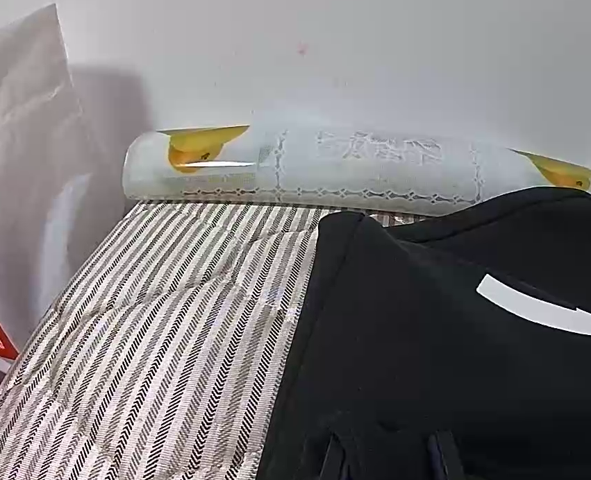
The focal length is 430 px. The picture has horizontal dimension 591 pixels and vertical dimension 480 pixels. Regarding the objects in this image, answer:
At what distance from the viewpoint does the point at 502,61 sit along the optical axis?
9.82 inches

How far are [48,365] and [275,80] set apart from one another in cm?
23.4

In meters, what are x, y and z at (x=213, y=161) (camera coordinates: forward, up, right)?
(0.277, 0.053, -0.055)

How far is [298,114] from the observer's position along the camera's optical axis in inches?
12.06

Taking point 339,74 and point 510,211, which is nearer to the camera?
point 510,211

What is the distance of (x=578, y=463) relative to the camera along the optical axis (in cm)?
10.9

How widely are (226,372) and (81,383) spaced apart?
2.78 inches

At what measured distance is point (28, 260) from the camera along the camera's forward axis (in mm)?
288

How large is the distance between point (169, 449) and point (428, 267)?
0.431ft

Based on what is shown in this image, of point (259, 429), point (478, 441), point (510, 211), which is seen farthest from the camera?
point (510, 211)

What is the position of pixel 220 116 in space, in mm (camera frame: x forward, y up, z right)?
(322, 97, -61)

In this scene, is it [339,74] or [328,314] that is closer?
[328,314]

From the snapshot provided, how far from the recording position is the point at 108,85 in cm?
32.4

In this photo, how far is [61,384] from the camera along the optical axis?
0.169 meters

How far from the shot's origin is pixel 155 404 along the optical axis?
0.514 ft

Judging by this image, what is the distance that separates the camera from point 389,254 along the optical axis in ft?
0.615

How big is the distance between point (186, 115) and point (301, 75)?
98 mm

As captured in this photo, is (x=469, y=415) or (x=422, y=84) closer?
(x=469, y=415)

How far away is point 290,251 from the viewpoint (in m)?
0.238

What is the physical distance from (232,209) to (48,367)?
0.502 feet

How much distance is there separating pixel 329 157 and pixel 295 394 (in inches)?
6.52

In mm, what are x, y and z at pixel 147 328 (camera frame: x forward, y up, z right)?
(195, -39, -73)

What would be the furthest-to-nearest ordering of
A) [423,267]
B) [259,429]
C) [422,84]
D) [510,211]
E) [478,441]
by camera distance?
1. [422,84]
2. [510,211]
3. [423,267]
4. [259,429]
5. [478,441]
